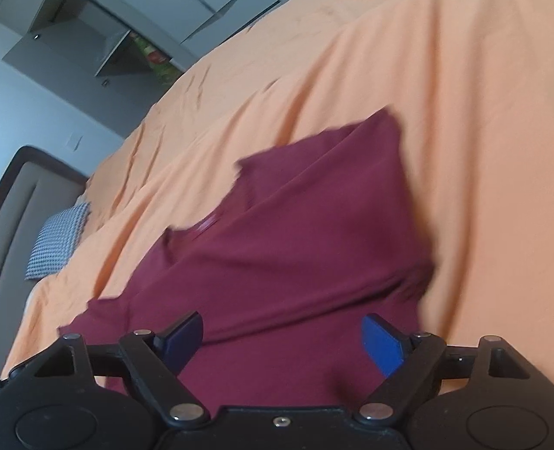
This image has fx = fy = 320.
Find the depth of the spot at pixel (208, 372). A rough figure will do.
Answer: About 0.27m
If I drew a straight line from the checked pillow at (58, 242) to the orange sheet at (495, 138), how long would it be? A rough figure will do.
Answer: About 1.77m
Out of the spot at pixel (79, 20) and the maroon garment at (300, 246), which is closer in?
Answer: The maroon garment at (300, 246)
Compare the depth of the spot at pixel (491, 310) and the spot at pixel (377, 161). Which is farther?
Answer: The spot at pixel (377, 161)
